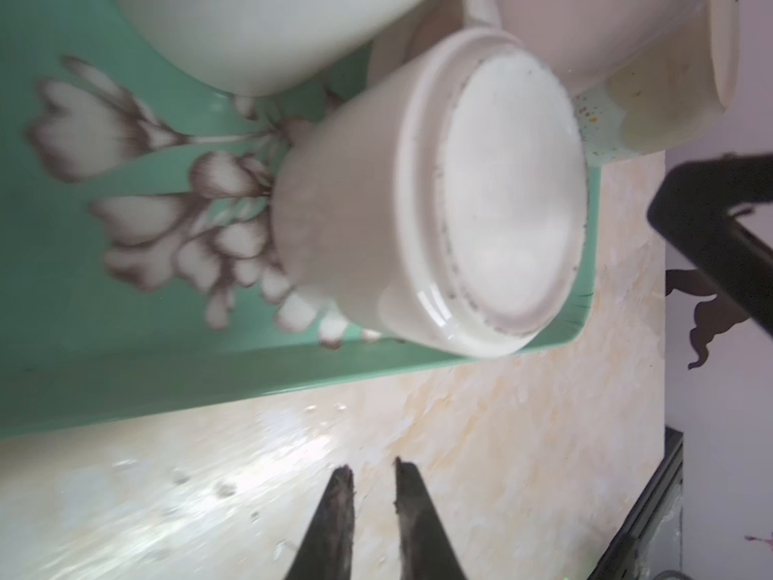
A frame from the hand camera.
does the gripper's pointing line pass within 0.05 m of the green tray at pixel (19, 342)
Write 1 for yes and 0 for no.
0
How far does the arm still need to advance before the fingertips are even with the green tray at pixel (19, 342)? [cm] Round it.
2
